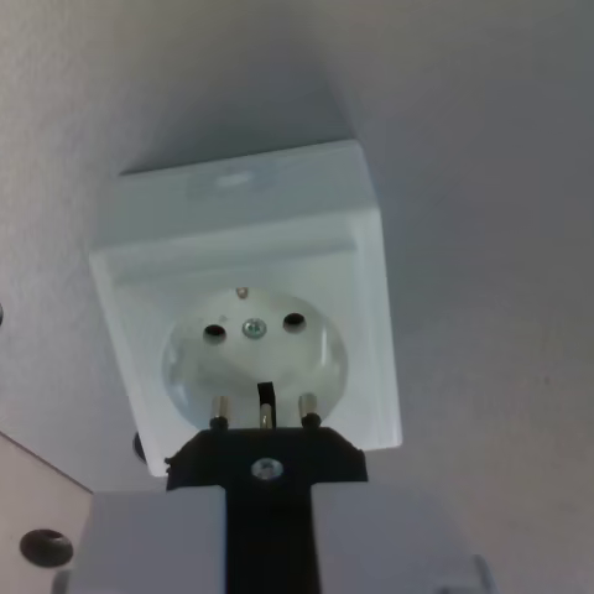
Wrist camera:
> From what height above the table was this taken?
Around 18.5 cm.
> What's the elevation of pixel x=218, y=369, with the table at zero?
Around 3.5 cm.
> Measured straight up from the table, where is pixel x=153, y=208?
Around 2.7 cm.
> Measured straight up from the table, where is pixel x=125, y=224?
Around 3.3 cm.
